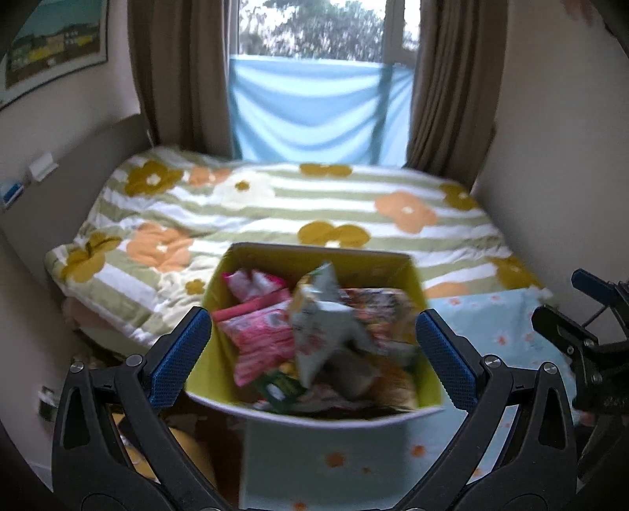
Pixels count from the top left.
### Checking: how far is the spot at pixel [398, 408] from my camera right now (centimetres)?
24.9 cm.

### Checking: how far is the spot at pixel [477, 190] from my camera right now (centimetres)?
127.5 cm.

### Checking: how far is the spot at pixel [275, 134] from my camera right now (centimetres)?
139.6 cm.

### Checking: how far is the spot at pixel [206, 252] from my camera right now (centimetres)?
78.1 cm.

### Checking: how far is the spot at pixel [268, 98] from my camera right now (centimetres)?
123.8 cm.

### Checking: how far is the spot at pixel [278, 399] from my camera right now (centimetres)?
24.3 cm.

